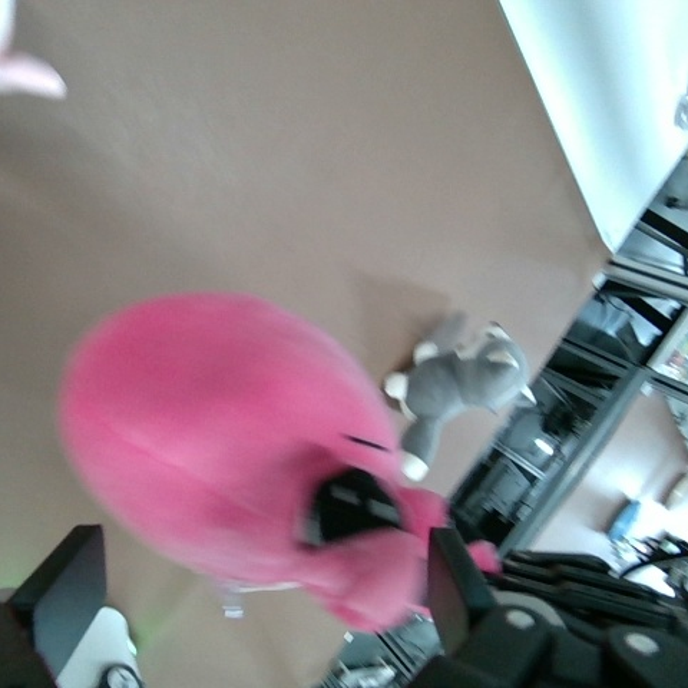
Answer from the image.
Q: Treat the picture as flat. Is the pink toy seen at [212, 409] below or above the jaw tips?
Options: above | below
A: above
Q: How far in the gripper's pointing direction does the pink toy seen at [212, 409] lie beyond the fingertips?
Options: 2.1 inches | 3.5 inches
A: 3.5 inches
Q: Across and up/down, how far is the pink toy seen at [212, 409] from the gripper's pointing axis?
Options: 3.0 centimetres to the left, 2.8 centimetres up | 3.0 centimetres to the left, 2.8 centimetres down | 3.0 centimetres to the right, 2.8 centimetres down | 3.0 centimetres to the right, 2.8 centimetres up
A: 3.0 centimetres to the left, 2.8 centimetres up
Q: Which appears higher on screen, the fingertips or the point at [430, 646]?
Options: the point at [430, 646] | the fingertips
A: the fingertips
